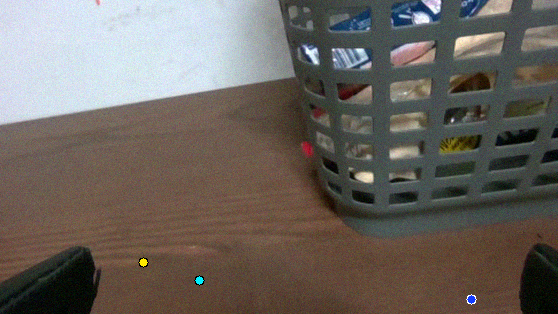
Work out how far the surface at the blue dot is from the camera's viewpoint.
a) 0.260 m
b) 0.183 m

a

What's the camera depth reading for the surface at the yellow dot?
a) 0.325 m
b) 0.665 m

a

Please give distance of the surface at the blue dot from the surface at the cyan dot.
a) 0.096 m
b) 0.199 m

b

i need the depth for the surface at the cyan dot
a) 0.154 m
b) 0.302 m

b

